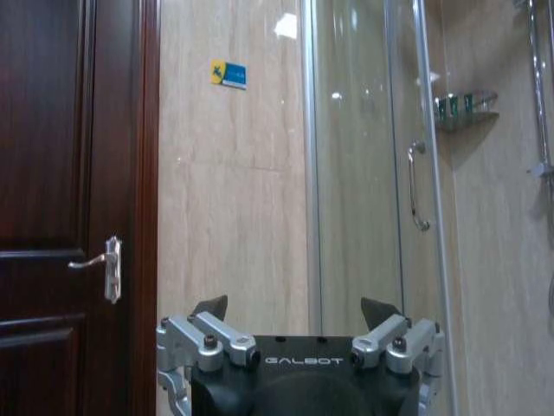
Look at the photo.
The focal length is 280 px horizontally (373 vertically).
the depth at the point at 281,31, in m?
1.069 m

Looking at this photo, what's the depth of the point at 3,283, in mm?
744 mm

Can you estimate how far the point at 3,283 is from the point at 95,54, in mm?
552 mm

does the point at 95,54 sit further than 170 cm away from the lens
no

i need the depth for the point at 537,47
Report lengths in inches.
44.7 in

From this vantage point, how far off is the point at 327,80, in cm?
104.1 cm

